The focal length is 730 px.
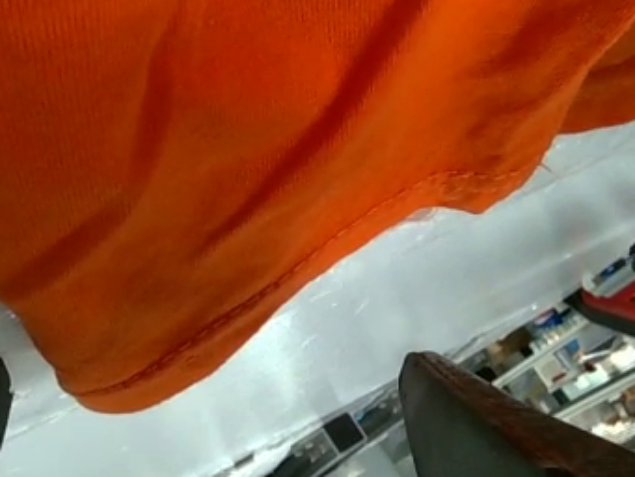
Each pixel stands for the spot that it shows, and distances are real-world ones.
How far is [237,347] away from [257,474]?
575 millimetres

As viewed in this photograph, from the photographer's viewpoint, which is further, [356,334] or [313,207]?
[356,334]

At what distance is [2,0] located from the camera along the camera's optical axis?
0.203ft

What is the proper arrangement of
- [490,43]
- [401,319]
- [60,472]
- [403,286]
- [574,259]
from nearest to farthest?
1. [490,43]
2. [60,472]
3. [403,286]
4. [401,319]
5. [574,259]

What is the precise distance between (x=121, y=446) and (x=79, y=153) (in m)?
0.234

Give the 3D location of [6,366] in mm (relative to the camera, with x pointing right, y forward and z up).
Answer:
(-66, 146, -27)

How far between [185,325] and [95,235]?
44 mm

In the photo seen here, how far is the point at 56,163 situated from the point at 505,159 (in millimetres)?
97

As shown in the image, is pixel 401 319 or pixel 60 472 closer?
pixel 60 472

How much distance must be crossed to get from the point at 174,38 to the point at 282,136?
0.090ft

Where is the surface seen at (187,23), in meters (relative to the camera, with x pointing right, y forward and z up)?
(-0.014, 0.080, 0.024)

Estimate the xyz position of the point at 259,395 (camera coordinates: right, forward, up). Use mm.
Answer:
(-31, 386, -84)

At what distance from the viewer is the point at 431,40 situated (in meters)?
0.102

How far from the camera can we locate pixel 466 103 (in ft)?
0.432

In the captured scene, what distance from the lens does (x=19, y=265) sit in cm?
9.3

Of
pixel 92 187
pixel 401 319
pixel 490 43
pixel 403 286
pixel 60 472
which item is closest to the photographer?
pixel 92 187

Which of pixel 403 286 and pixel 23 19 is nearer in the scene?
pixel 23 19

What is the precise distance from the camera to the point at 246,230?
117 mm

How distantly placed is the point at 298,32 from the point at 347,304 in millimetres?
220

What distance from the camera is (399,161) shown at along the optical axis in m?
0.138

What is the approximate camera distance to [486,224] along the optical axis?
0.324 meters

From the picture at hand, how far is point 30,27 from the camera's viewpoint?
2.57 inches

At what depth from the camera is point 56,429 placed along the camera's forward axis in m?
0.209
